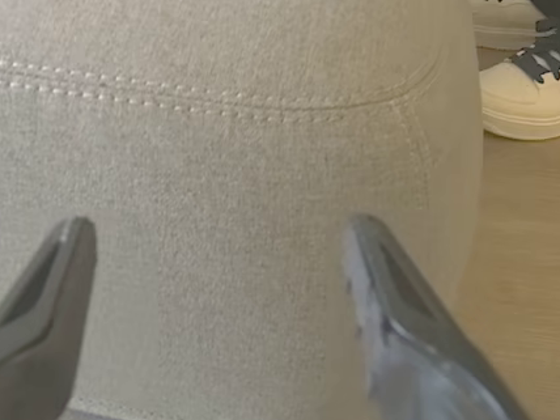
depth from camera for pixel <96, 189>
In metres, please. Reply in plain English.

That's 0.280 metres.

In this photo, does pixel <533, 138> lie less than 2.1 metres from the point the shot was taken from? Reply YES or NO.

YES

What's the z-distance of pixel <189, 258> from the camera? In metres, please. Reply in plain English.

I'd say 0.292 metres.

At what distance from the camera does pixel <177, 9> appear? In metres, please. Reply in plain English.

It's roughly 0.284 metres from the lens.

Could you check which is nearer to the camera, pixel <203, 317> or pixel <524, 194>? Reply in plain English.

Pixel <203, 317> is closer.

